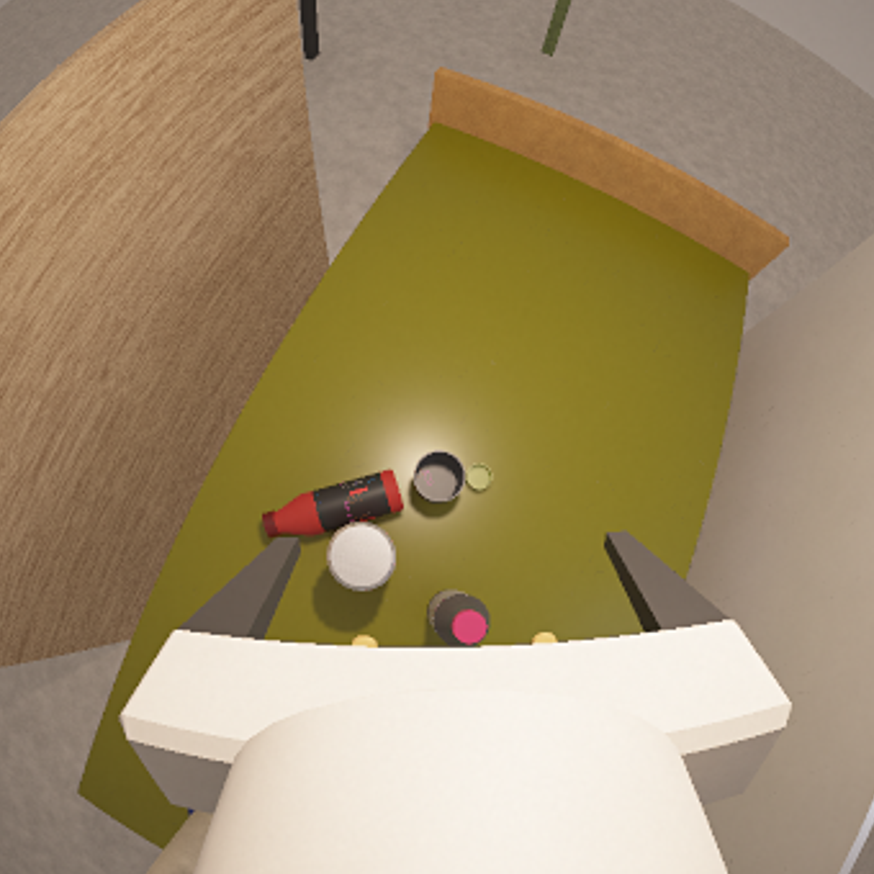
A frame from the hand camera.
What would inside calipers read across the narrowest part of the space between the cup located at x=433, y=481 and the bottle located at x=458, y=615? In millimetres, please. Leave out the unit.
100
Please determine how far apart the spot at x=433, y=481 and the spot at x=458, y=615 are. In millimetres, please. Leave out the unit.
203
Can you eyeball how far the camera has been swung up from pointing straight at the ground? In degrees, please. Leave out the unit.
15
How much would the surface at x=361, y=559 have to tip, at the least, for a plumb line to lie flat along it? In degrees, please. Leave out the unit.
90
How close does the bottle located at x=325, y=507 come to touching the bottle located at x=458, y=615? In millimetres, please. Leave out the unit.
105
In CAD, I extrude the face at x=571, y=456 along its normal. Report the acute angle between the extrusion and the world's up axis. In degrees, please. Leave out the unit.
0
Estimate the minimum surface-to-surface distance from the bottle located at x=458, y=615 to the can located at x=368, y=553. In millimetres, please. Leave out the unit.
57
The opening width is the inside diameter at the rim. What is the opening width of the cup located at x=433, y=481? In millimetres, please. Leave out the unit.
54
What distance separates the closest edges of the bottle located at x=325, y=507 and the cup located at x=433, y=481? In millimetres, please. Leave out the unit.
18
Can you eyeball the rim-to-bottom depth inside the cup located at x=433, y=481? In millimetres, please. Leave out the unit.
46
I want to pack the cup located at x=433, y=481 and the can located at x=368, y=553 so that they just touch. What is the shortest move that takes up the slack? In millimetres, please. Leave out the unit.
60
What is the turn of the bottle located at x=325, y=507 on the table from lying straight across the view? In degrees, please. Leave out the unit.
18
